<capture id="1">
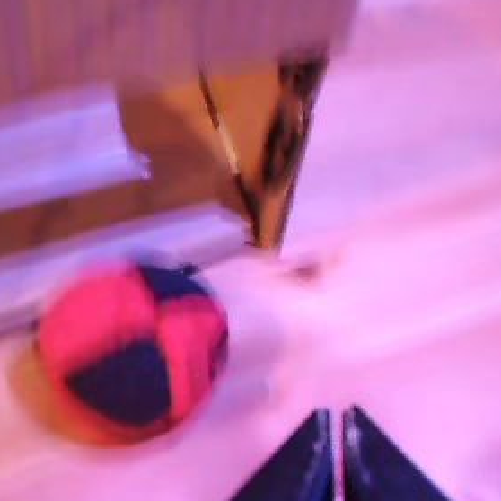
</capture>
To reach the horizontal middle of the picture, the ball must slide right.
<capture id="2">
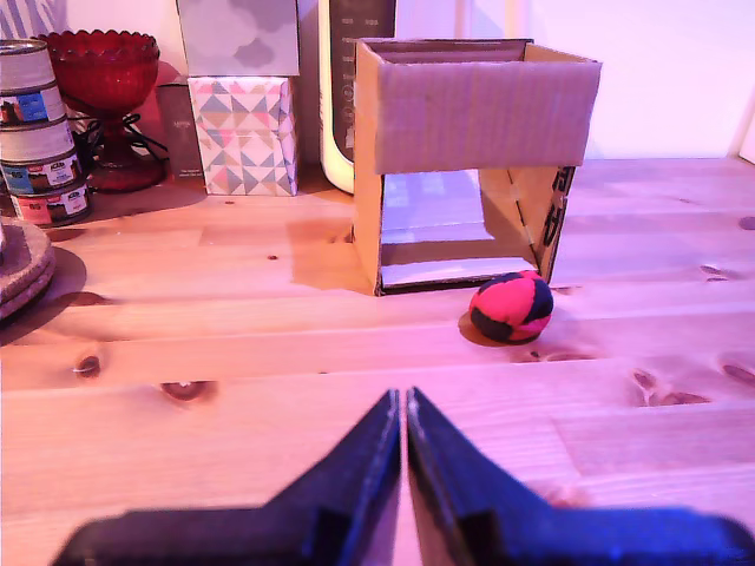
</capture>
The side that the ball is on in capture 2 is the right.
